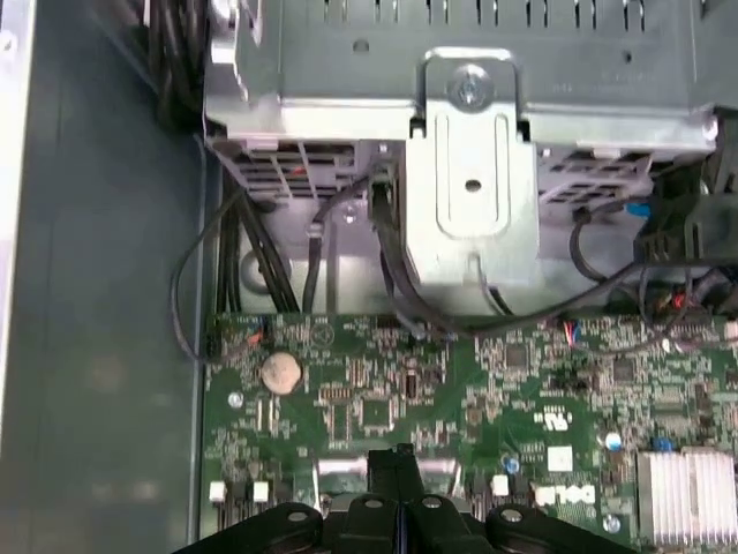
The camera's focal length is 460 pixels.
Input: Depth to the heat sink seen at (686,491), please.
Output: about 22.9 cm
Input: Which is the more faraway one, the metal drive cage seen at (473,173) or the coin battery seen at (279,369)?
Output: the coin battery
Input: If I'm looking through this camera, how far away is point (340,218)?
Output: about 25.8 cm
Input: Please report the distance between the lens and point (159,457).
Output: about 18.8 cm
Input: Report the depth difference of point (218,196) with respect to point (120,74).
Output: about 9.3 cm
Input: Please tell me the depth of point (134,36) as seen from the camera.
Output: about 15.7 cm
Input: Looking at this photo, what's the depth of point (51,130)?
Output: about 11.8 cm
